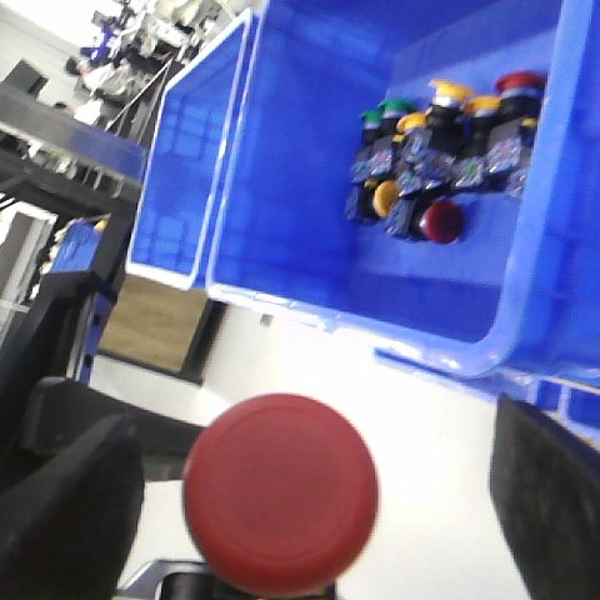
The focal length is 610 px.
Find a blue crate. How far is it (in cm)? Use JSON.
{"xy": [175, 224], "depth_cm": 104.8}
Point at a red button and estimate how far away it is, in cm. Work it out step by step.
Pixel: (280, 478)
Endpoints: (184, 495), (376, 495)
Size in pixels = 376 - 184 = 192 px
Actual size ≈ 3.7 cm
Depth = focal length * actual size / size in pixels = 610 * 3.7 / 192 = 11.8 cm
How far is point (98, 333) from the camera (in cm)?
21.4
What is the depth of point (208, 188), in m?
1.064
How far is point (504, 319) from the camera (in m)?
0.257
